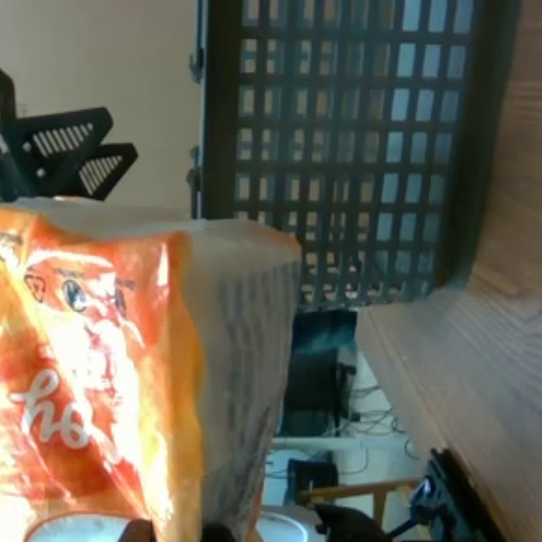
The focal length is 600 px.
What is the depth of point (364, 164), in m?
0.55
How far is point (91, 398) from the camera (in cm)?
9.6
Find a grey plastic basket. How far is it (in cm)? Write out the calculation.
Position in the image: (355, 84)
Edge pixels: (199, 154), (490, 154)
Size in the image = 490 - 199 = 291 px
Physical size ≈ 26.2 cm
Depth = focal length · physical size / size in the image = 600 · 26.2 / 291 = 54.0 cm
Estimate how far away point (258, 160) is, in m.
0.53
